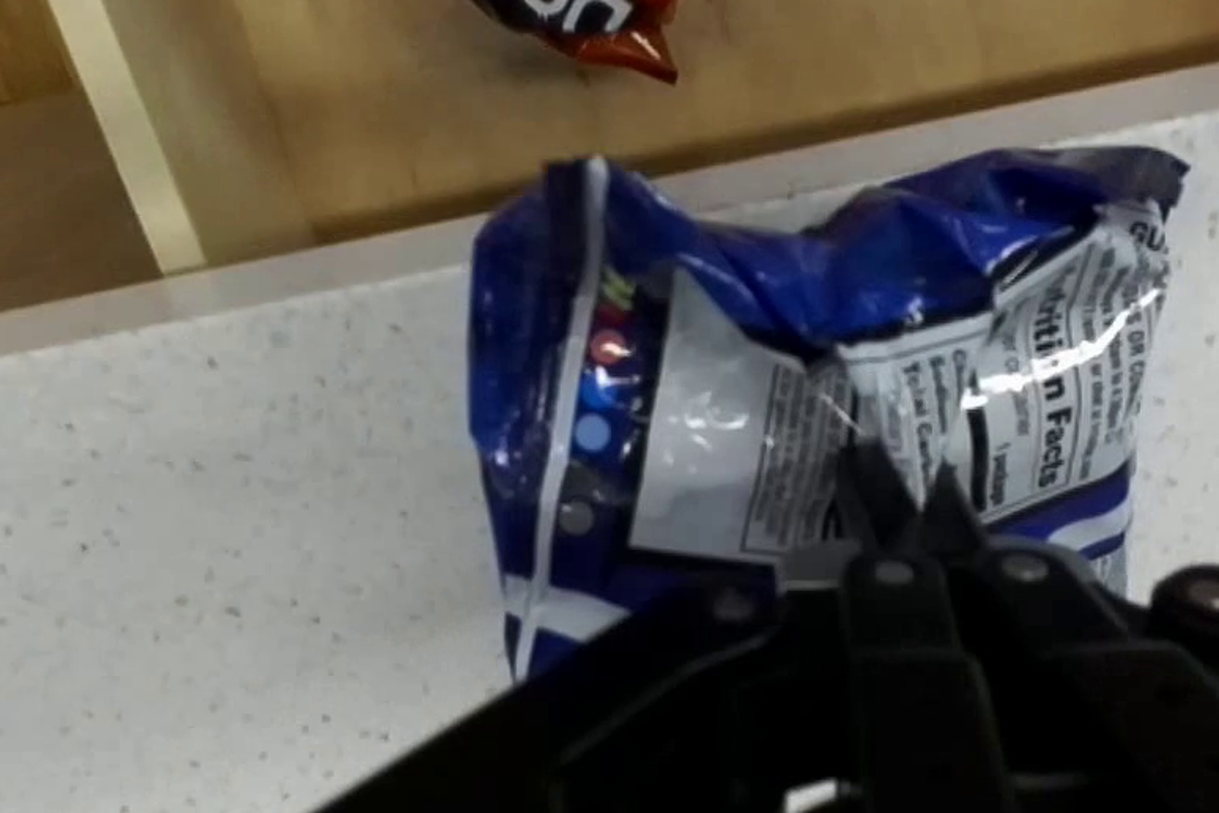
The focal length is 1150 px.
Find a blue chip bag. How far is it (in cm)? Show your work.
Location: (698, 350)
Endpoints: (469, 419), (1137, 404)
Size in pixels = √((1137 − 469)² + (419 − 404)²) = 668 px
True size ≈ 9.9 cm
Depth = focal length × true size ÷ size in pixels = 1150 × 9.9 ÷ 668 = 17.0 cm
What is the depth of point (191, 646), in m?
0.279
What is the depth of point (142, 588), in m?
0.271
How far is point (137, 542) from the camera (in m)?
0.265
